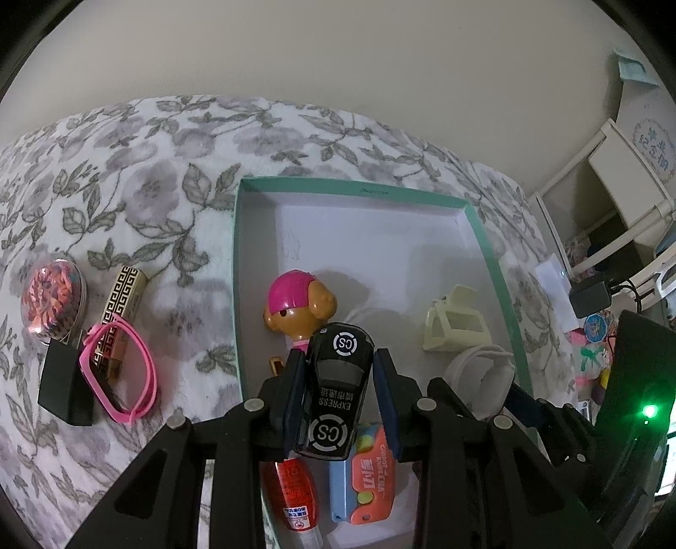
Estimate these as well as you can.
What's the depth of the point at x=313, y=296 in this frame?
The point at x=313, y=296 appears at a camera distance of 5.5 inches.

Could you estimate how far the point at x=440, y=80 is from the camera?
The point at x=440, y=80 is at a depth of 10.1 inches.

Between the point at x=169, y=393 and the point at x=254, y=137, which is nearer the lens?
For the point at x=254, y=137 versus the point at x=169, y=393, closer to the camera is the point at x=169, y=393.

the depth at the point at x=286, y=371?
The z-distance from the camera to the point at x=286, y=371 is 3.7 inches.

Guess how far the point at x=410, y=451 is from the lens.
The point at x=410, y=451 appears at a camera distance of 2.5 inches.

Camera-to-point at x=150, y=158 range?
The point at x=150, y=158 is at a depth of 7.4 inches.

